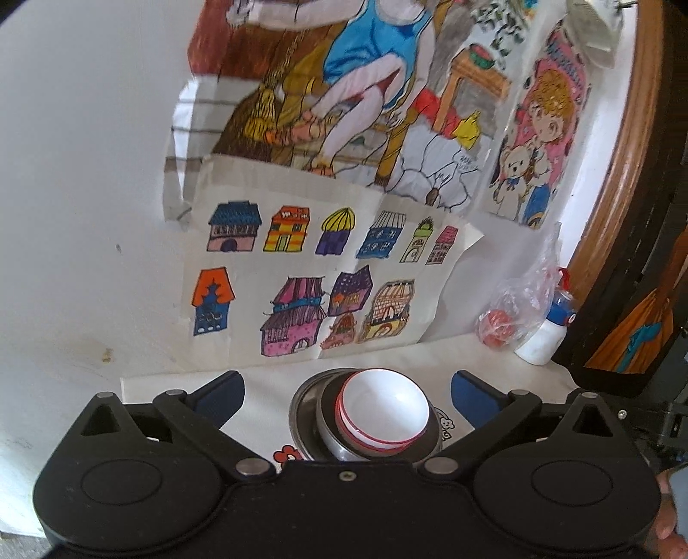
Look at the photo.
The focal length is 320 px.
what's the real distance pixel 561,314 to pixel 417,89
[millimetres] Around 482 mm.
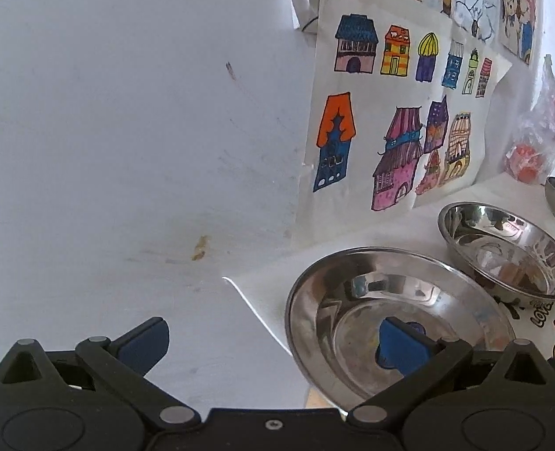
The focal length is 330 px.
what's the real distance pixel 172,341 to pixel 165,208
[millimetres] Around 116 mm.
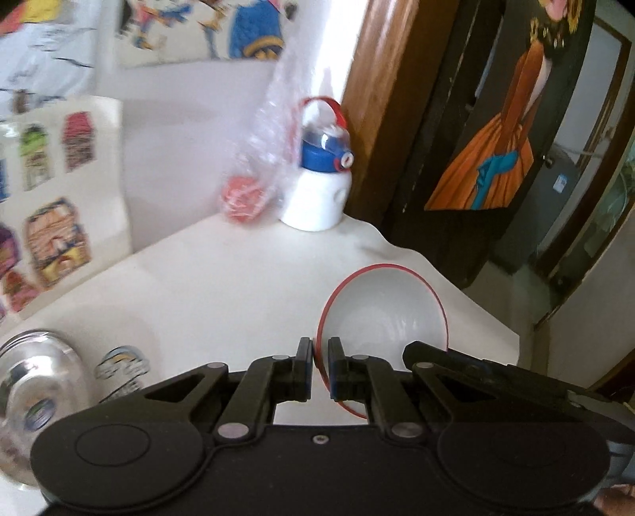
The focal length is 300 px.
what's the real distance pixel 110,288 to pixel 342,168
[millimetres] Around 341 mm.
